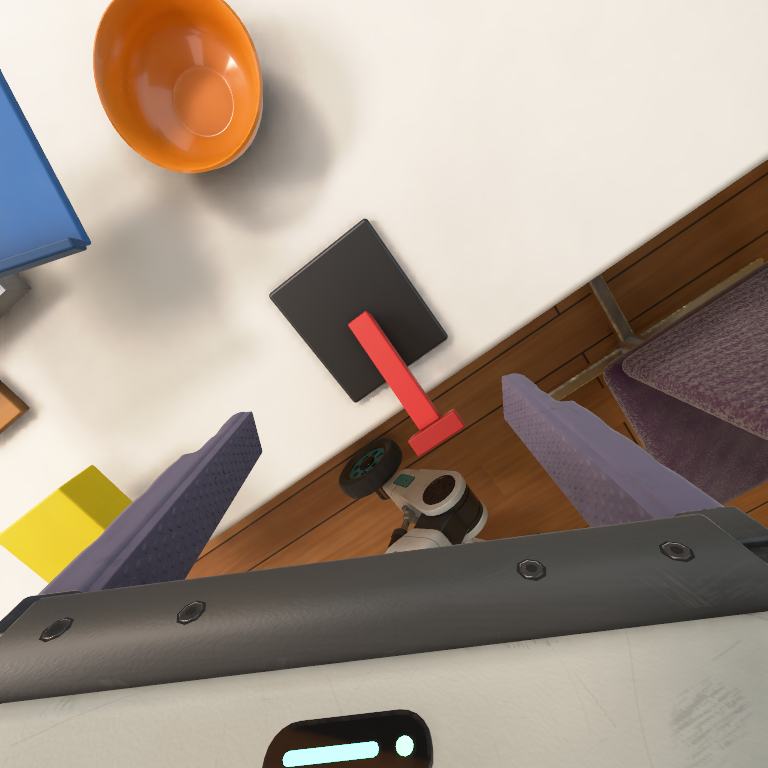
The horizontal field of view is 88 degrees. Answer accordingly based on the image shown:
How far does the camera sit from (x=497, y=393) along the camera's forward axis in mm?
1227

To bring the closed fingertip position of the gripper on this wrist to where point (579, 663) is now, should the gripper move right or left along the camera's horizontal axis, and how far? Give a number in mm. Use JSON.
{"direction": "right", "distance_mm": 27}

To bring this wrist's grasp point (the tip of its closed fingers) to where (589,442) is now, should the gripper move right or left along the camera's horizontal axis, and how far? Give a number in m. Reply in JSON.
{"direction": "right", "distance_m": 0.067}

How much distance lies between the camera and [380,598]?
66 millimetres

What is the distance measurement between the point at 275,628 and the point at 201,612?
15mm

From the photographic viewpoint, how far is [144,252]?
1.239ft

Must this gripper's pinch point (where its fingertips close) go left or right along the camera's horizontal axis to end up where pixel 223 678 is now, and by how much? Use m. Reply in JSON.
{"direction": "left", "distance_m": 0.020}

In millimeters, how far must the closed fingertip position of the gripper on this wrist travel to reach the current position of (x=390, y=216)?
237

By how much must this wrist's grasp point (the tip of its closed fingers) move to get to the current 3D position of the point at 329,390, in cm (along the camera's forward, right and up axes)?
(21.3, -5.5, 0.9)

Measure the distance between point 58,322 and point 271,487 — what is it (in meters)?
0.272

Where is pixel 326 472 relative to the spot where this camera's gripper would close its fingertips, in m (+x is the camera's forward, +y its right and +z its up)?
(1.095, -0.186, -0.274)

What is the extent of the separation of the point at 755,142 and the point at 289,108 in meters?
0.415

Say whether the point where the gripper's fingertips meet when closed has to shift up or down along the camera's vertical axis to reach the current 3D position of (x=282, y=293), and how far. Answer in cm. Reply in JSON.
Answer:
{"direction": "up", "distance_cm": 10.3}

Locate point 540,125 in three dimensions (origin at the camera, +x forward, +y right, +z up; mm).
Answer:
(350, 138, 228)

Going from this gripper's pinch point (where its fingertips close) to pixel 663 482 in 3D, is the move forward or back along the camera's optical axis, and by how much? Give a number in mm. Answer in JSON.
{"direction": "back", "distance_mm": 107}

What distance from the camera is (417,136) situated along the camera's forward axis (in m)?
0.351

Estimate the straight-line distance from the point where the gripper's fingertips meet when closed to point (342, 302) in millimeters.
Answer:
205

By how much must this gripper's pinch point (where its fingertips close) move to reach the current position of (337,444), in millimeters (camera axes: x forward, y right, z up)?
(231, -49, -51)

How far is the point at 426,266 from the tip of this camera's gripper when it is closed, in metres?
0.223

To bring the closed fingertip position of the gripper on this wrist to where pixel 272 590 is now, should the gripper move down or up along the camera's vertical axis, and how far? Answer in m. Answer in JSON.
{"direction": "down", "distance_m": 0.021}
